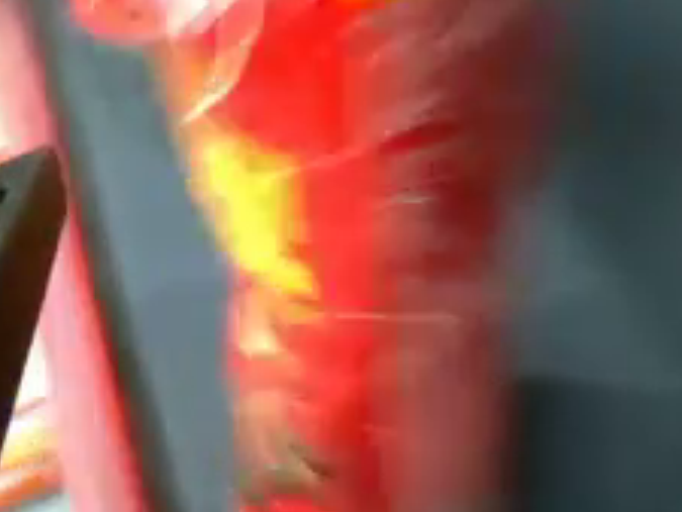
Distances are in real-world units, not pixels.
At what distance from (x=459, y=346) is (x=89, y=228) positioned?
7.08 inches

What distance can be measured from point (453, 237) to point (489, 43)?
35 mm

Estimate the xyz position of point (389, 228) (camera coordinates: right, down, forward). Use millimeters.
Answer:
(8, -4, 154)

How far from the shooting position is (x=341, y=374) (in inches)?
6.98

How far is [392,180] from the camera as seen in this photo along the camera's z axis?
5.80 inches

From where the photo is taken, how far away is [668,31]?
411 millimetres

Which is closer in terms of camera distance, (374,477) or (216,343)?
(374,477)

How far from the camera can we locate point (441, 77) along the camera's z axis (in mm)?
137

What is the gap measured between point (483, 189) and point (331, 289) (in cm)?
3.0

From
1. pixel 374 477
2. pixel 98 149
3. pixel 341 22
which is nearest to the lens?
pixel 341 22

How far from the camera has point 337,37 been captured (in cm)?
13.1

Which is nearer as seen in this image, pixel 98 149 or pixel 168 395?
pixel 168 395

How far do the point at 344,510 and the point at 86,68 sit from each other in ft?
0.812

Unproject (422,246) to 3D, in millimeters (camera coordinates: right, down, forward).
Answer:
(13, -2, 158)

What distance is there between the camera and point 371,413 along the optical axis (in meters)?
0.184

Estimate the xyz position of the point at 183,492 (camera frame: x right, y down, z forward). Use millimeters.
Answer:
(-40, 61, 260)

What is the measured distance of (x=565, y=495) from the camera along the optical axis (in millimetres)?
263

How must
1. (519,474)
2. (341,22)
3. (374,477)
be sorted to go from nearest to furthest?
(341,22) < (374,477) < (519,474)

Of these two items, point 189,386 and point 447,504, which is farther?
point 189,386

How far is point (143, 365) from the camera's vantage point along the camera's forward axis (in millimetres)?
285

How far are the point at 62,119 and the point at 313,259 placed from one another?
23.5cm

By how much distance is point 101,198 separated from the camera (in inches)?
13.15

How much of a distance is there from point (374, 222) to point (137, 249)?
178mm
